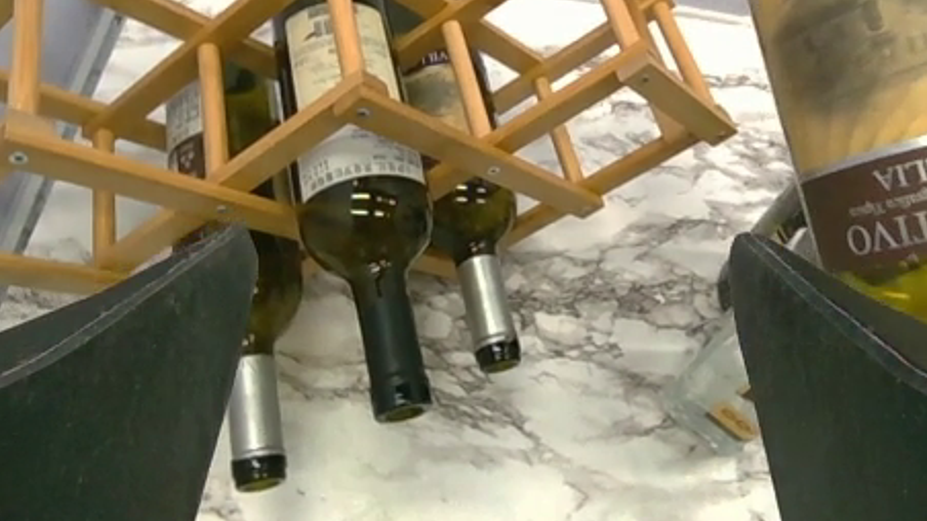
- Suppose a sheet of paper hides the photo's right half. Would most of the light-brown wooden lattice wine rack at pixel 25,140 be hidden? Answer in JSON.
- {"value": "no"}
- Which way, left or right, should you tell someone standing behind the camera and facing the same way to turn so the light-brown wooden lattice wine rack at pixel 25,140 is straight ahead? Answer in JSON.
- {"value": "left"}
